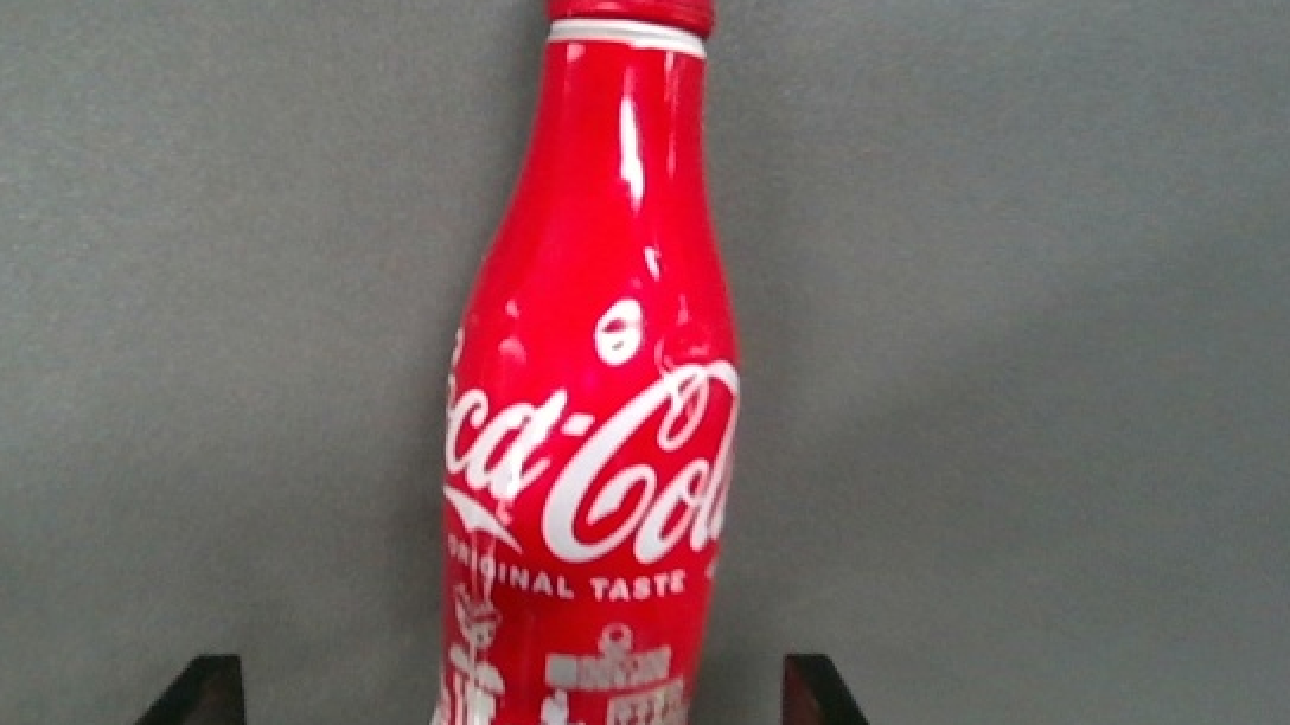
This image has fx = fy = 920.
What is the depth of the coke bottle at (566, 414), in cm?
15.4
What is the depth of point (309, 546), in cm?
19.0
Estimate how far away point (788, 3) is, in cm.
17.5
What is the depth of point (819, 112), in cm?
17.9
